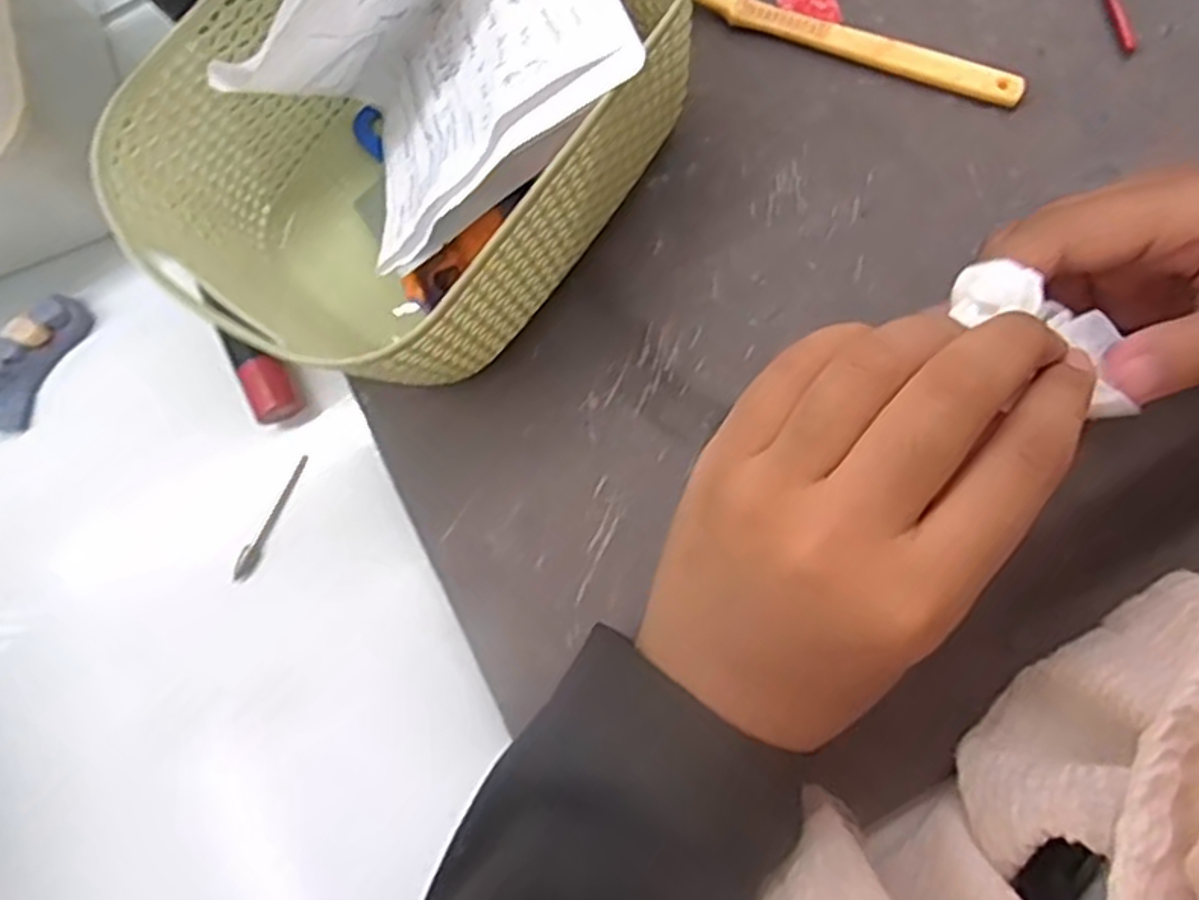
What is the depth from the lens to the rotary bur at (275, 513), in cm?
30.2
